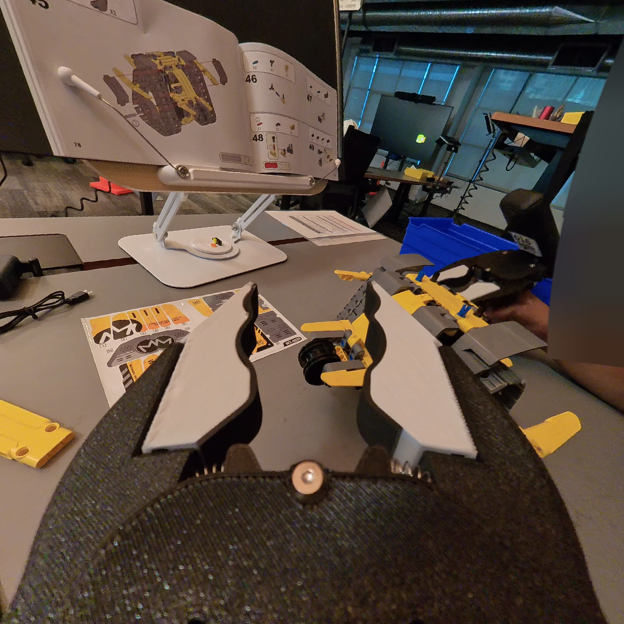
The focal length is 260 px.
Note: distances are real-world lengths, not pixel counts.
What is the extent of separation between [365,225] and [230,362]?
3716 millimetres

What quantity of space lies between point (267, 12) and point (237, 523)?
1.484 ft

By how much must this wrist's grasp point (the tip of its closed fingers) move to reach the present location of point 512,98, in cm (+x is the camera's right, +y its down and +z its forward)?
(373.7, -397.7, 473.8)

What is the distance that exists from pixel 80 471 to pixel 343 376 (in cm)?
14.3

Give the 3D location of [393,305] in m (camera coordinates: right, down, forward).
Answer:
(0.035, -0.003, 0.113)

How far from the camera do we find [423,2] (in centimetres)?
387.0

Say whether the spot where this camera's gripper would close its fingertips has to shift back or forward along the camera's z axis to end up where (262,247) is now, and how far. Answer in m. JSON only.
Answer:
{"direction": "forward", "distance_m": 0.341}

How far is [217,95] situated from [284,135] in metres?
0.087

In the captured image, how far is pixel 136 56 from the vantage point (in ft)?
0.723

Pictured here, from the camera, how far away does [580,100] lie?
14.203ft

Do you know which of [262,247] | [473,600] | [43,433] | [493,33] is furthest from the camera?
[493,33]

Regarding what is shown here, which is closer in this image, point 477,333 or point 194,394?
point 194,394

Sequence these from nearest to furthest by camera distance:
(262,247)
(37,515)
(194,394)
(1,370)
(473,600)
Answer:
(473,600)
(194,394)
(37,515)
(1,370)
(262,247)

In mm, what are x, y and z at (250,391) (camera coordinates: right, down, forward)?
(-17, 23, 74)

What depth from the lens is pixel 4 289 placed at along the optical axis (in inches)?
9.85

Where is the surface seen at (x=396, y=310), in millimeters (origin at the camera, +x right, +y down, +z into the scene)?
(35, -1, 110)

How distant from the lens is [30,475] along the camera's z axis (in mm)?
155

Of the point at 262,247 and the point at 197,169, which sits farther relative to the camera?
the point at 262,247

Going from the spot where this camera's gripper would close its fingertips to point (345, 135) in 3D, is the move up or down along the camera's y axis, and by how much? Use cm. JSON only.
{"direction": "up", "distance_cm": 121.3}

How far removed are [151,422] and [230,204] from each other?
3.399 m

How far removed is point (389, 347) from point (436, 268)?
0.496 metres

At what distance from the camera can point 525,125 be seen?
128.6 centimetres

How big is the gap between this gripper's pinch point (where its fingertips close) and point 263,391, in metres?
0.132

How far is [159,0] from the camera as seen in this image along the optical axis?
224 millimetres

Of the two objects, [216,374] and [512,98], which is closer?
[216,374]

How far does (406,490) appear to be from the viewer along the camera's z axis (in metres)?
0.050

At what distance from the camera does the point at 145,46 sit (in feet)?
0.732
